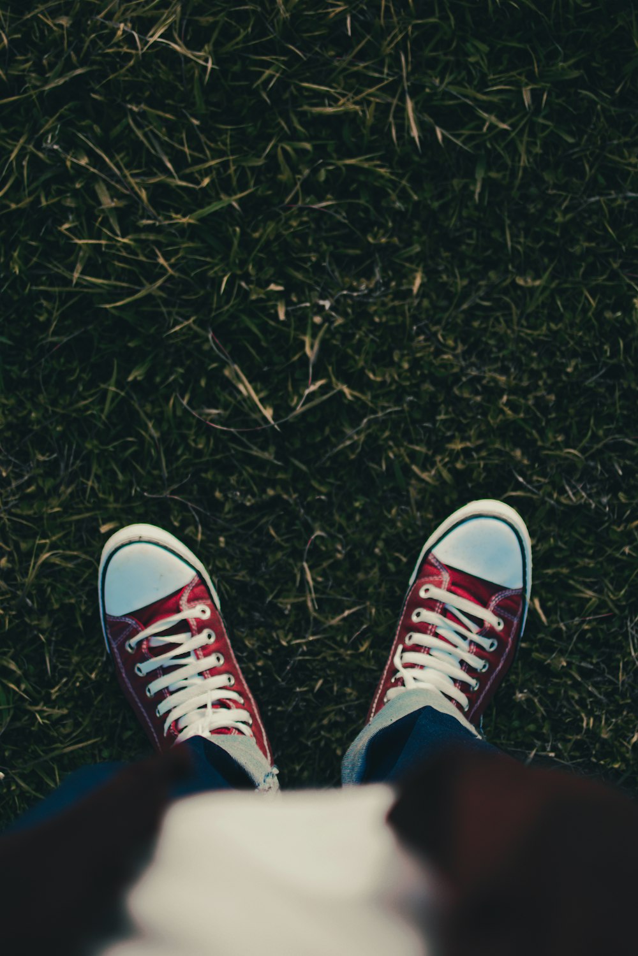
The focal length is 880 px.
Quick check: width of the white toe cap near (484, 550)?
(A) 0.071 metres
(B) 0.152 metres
(A)
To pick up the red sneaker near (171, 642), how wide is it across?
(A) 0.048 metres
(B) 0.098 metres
(B)
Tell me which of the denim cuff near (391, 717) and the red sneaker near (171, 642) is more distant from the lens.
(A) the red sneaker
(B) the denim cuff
(A)
